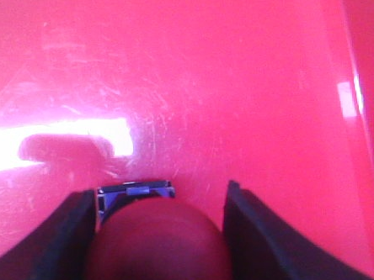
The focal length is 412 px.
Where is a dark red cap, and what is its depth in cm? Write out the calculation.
Location: (158, 272)
Edges: (85, 269), (230, 269)
Apparent span = 230 - 85 = 145 px
Real span ≈ 3.5 cm
Depth = focal length * real span / apparent span = 412 * 3.5 / 145 = 9.9 cm
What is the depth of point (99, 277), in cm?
9.6
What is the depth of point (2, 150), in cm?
16.9
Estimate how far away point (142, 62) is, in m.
0.184
